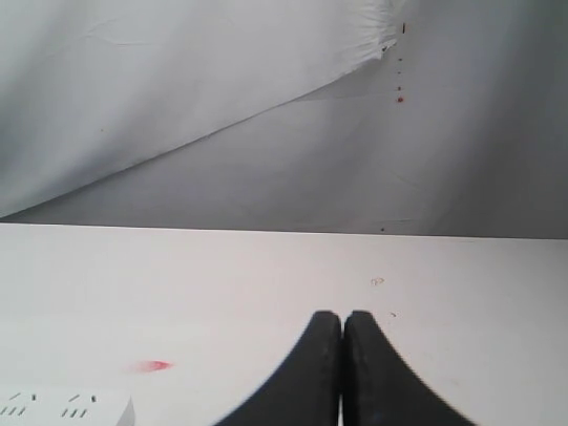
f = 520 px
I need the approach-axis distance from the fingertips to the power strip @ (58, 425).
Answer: The power strip @ (58, 425) is 17.9 centimetres ahead.
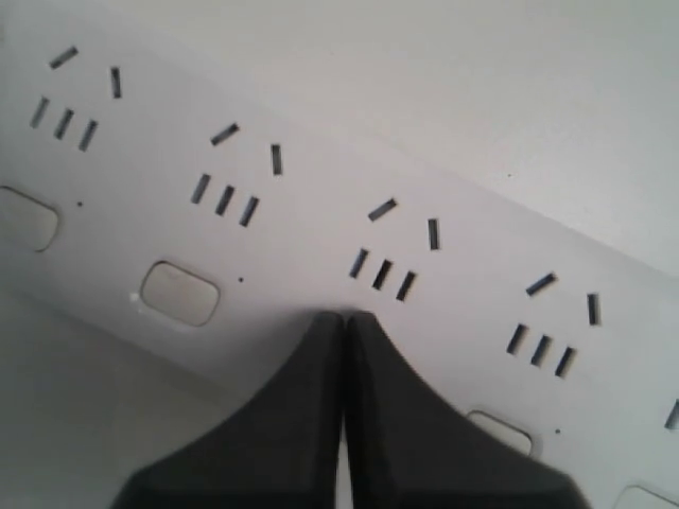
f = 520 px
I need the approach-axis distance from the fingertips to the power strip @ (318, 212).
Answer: The power strip @ (318, 212) is 2.1 centimetres ahead.
